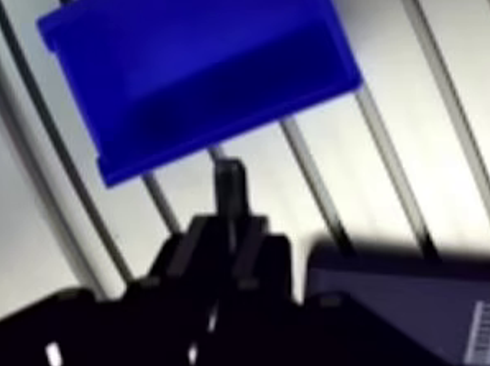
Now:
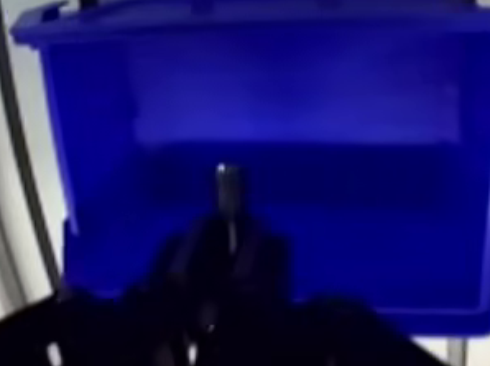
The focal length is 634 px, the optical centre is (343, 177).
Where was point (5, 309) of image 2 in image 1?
[74, 272]
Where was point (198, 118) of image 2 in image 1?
[164, 69]
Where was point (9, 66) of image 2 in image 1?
[37, 88]
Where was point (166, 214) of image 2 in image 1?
[163, 138]
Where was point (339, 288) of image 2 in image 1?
[267, 105]
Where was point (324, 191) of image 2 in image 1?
[255, 82]
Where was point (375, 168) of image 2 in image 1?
[280, 54]
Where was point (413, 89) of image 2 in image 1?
out of view
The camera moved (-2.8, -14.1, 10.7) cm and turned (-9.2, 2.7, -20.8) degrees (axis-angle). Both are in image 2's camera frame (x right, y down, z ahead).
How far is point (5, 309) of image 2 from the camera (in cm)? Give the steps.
Match in image 1: (74, 272)
Lens distortion: too large to triangulate
Estimated depth ≈ 29.2 cm
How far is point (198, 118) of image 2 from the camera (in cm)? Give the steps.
Match in image 1: (164, 69)
Lens distortion: too large to triangulate
Estimated depth ≈ 25.1 cm
